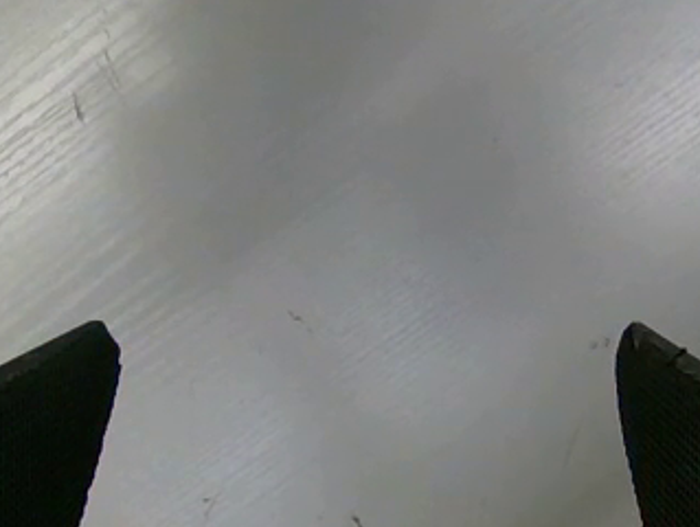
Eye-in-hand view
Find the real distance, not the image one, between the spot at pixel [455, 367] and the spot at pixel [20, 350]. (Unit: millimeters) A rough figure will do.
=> 156 mm
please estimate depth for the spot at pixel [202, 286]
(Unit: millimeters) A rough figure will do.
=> 306 mm
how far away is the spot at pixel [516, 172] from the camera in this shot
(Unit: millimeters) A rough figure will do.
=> 316 mm
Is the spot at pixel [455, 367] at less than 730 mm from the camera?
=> yes
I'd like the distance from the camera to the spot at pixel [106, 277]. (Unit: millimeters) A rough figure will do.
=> 300 mm
